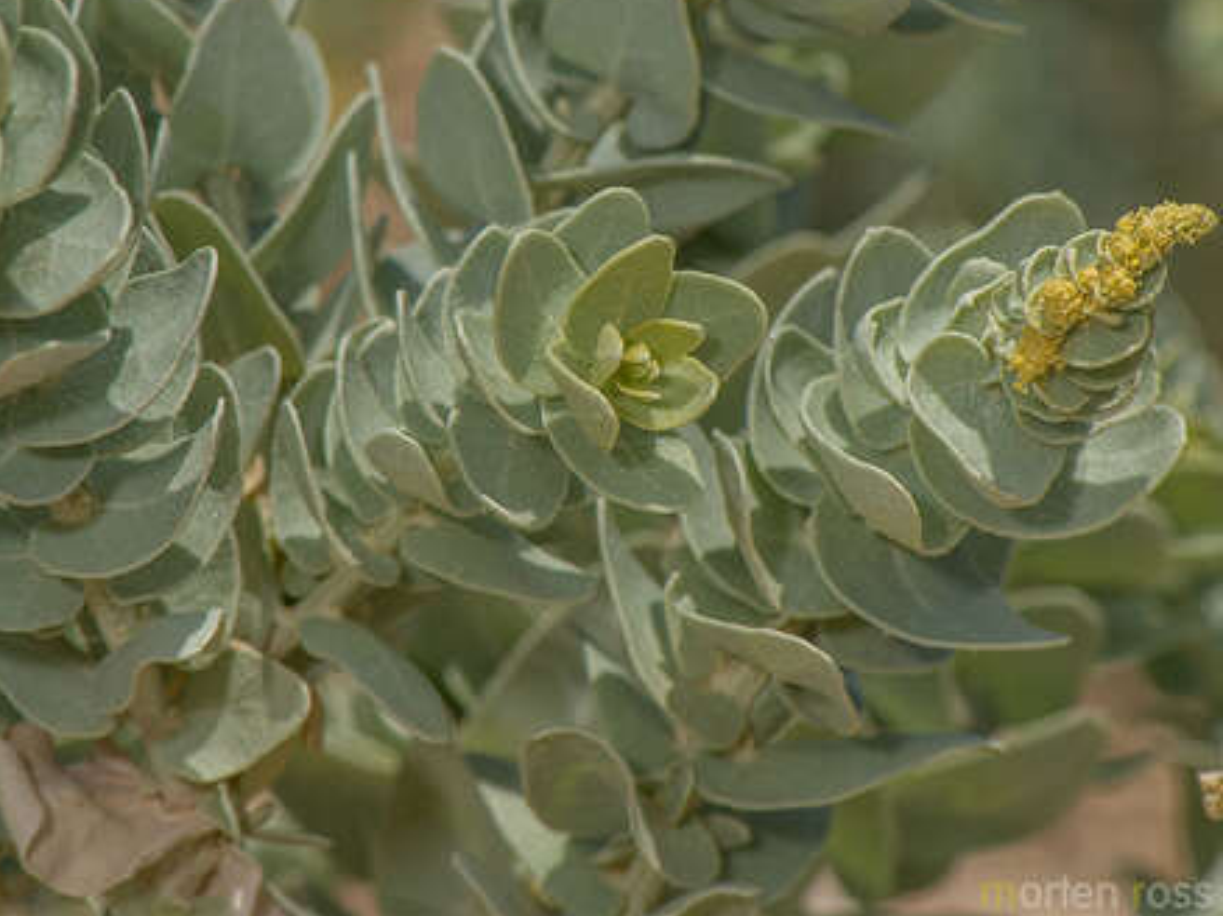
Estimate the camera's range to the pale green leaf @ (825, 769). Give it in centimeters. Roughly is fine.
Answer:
around 32 centimeters
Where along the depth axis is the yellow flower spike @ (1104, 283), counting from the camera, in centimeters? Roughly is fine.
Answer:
around 26 centimeters
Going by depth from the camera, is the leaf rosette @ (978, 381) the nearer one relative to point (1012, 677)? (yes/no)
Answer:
yes
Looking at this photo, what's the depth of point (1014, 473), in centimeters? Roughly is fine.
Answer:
around 28 centimeters
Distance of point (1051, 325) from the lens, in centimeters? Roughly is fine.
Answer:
around 27 centimeters
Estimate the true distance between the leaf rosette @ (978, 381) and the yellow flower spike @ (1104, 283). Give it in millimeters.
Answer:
around 19 millimeters
